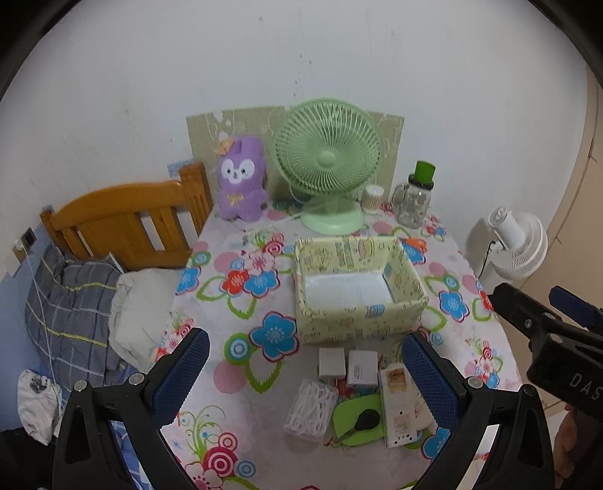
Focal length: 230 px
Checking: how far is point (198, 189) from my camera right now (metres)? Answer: 0.593 metres
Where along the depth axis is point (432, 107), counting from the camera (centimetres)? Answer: 47.2 centimetres
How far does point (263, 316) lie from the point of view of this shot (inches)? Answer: 15.9 inches
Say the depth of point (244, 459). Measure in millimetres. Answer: 230 millimetres
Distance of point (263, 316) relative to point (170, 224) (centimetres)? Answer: 52.4 centimetres
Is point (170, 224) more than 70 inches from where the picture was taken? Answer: No
